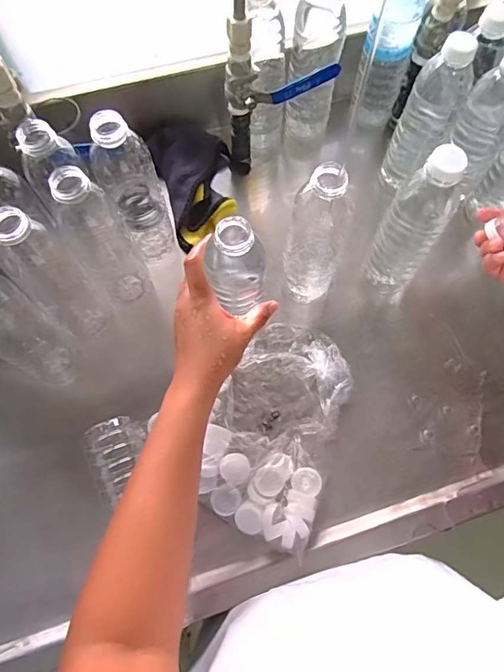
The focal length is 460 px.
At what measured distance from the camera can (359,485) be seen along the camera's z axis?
504 millimetres

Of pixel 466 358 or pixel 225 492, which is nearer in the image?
pixel 225 492

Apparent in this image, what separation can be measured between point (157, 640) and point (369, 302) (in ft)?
1.410

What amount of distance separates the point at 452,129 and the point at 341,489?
0.441 metres

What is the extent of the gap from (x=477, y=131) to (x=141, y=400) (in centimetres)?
51.5

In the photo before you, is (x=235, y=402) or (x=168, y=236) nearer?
(x=235, y=402)

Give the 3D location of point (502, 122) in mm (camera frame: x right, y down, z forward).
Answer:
(285, -243, 520)

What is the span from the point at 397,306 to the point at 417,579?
32.0cm

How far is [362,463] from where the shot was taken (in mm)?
514

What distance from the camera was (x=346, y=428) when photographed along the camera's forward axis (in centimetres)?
52.7

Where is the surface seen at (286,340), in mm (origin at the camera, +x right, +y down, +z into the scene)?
(43, 6, 563)

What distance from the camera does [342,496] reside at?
19.59 inches

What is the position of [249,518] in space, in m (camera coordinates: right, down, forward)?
(-0.002, 0.189, 0.472)

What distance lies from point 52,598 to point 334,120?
0.750 m

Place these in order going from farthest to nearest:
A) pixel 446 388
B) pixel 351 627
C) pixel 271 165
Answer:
1. pixel 271 165
2. pixel 446 388
3. pixel 351 627

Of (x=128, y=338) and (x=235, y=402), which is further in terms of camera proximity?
(x=128, y=338)

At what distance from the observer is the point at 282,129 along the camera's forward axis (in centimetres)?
68.1

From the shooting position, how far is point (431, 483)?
1.655ft

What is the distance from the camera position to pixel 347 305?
0.584 metres

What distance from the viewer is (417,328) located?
1.876 feet

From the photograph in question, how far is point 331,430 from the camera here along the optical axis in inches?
20.26

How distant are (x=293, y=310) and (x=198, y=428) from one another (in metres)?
0.244

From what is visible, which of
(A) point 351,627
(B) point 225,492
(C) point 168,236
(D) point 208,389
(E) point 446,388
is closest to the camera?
(A) point 351,627
